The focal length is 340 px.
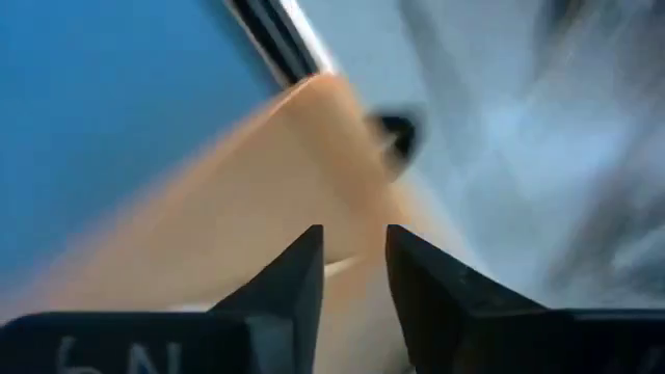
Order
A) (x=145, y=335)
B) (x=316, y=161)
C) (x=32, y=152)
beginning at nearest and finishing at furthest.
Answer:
(x=145, y=335) → (x=32, y=152) → (x=316, y=161)

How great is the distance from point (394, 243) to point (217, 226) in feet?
0.514

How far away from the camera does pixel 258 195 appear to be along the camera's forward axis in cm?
23.5

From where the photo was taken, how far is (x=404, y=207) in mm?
271

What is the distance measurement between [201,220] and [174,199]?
21 millimetres

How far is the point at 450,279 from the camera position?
0.070 m

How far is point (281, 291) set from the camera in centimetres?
6.5

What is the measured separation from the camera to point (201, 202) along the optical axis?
0.215 m

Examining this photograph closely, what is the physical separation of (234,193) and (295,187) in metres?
0.045

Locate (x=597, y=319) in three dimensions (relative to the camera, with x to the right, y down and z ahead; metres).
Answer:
(0.029, 0.014, 0.036)

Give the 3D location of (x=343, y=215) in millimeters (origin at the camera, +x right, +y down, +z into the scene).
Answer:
(11, 26, 279)

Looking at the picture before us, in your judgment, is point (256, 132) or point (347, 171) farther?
point (347, 171)

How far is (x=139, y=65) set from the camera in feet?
0.643

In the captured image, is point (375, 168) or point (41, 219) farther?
point (375, 168)

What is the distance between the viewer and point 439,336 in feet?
0.231

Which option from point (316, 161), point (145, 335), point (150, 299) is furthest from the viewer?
point (316, 161)

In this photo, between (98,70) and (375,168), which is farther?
(375,168)

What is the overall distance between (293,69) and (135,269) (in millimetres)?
164

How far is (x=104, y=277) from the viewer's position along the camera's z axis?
0.192m

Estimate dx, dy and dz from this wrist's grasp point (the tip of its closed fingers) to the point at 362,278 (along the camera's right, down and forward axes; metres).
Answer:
(0.017, 0.064, 0.185)

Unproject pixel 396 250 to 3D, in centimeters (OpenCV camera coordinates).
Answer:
(1.8, 1.9, 9.3)

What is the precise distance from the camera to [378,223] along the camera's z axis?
0.299 meters

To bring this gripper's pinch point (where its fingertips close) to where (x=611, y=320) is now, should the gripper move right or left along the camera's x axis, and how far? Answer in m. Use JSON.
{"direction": "right", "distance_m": 0.020}

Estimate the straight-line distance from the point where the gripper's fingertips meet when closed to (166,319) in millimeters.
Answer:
80

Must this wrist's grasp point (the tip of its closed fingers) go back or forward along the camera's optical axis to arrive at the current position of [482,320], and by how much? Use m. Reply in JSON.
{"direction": "back", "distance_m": 0.053}

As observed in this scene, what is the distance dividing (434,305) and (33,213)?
0.688 feet

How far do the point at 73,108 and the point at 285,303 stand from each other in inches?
7.49
